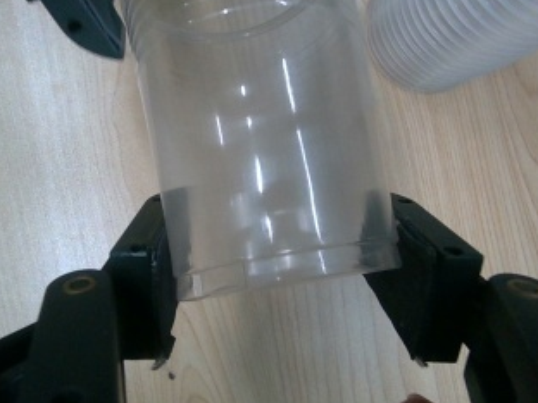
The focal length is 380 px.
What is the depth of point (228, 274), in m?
0.07
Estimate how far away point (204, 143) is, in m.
0.08
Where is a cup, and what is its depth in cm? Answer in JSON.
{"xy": [262, 159], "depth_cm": 7.4}
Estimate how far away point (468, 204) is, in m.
0.21
